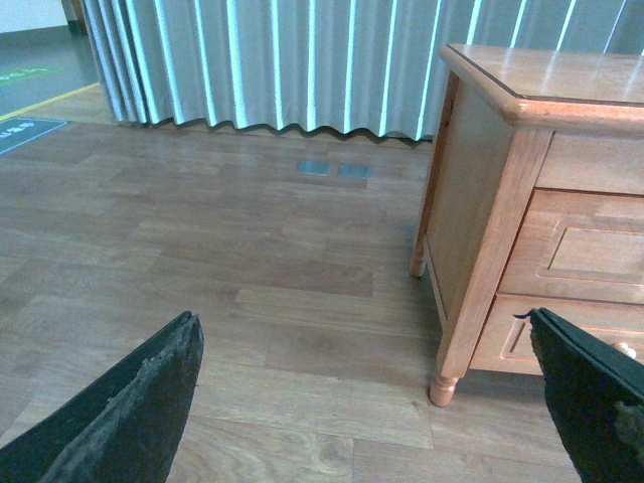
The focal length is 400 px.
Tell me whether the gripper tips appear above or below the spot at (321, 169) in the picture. Below
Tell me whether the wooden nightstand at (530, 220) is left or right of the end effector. Right
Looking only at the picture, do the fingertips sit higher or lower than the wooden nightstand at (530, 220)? Lower
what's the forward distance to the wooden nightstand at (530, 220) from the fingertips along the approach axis 33 cm
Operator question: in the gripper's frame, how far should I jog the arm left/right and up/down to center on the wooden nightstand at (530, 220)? Right by 23 cm; down by 13 cm
